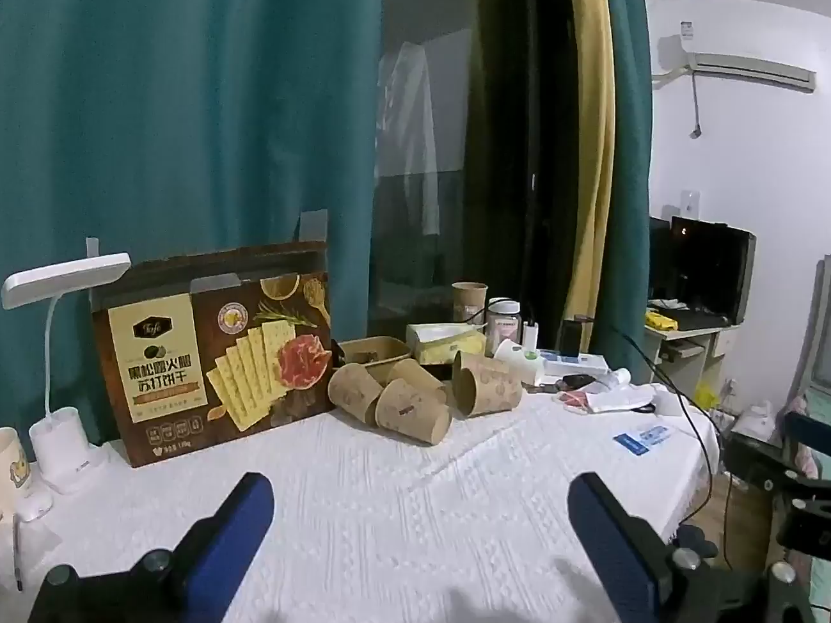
Q: Judging by the image, how wide do you think the brown paper cup at 407,411 is? Measure in centimeters.
A: 6.1
Q: Longest visible extent of the brown paper cup at 407,411? Measure in centimeters.
A: 9.8
Q: In this picture, how far from the camera is the cracker box at 215,348? Measure in centimeters.
A: 45.1
Q: Let me know the depth of the white desk lamp at 87,272. Measure in centimeters.
A: 26.9
Q: What distance is the brown paper cup at 407,411 from the camera at? Measure in centimeters.
A: 50.4
